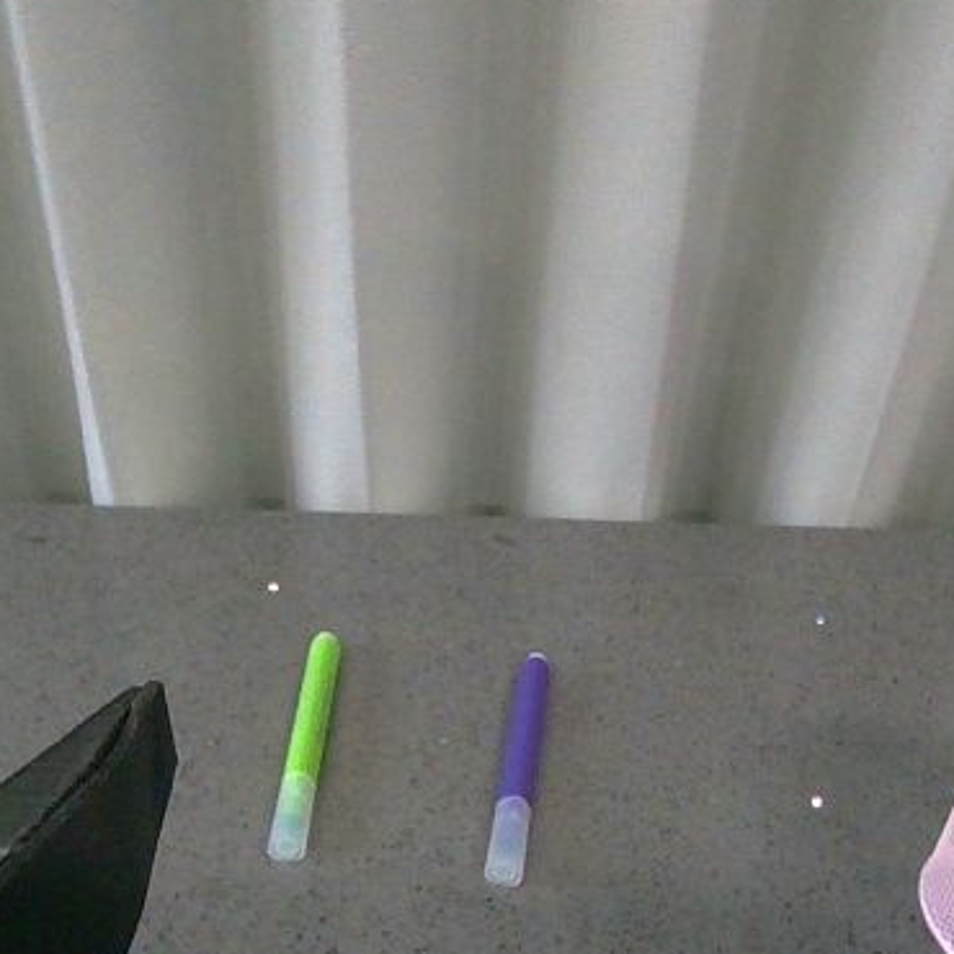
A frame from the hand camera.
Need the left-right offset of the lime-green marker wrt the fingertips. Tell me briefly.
Maybe 91 millimeters to the left.
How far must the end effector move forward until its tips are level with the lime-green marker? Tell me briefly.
Roughly 240 millimeters ahead of the tips.
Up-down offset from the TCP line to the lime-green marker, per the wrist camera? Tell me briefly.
266 millimeters down.
